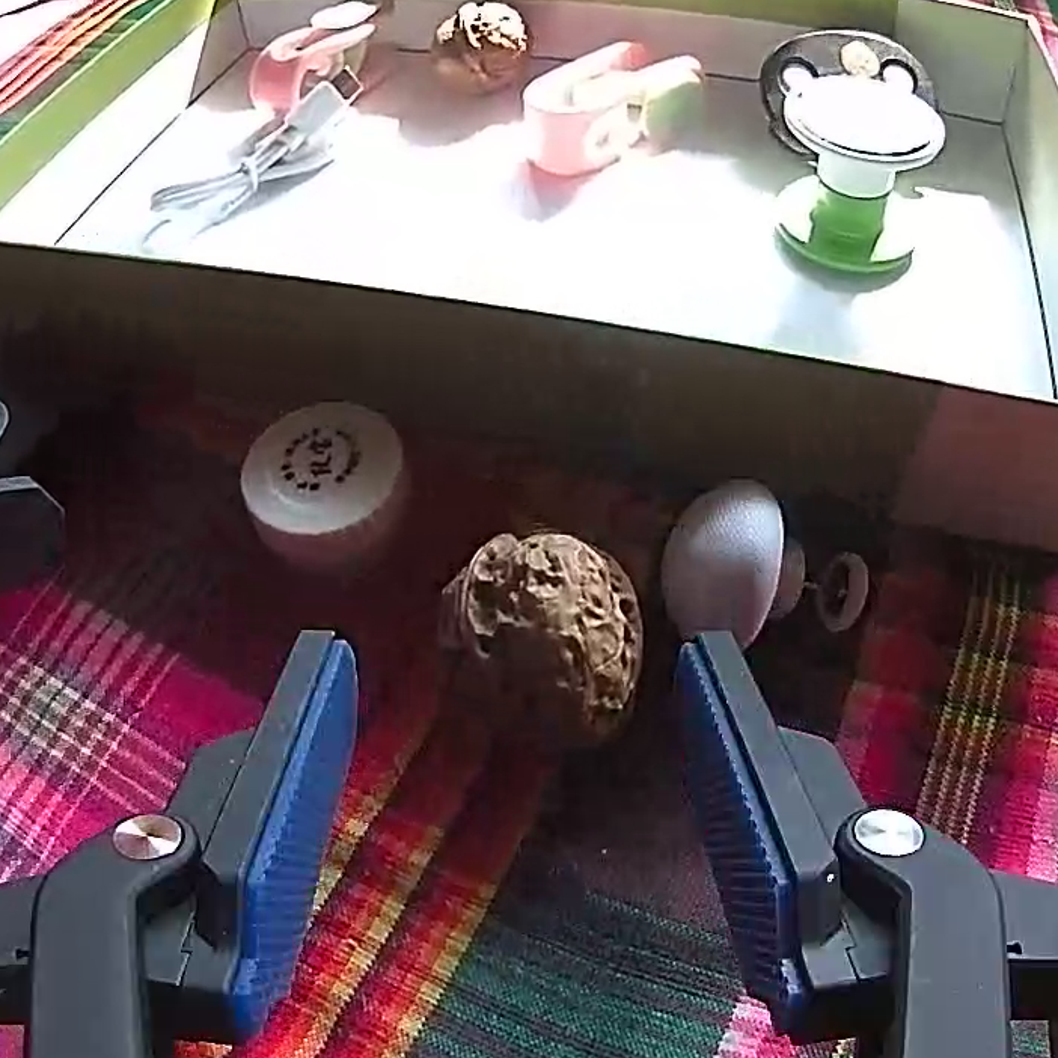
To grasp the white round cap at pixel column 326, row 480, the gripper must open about 1 in.
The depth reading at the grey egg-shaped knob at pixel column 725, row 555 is 5 in.
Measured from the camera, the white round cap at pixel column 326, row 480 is 6 in away.
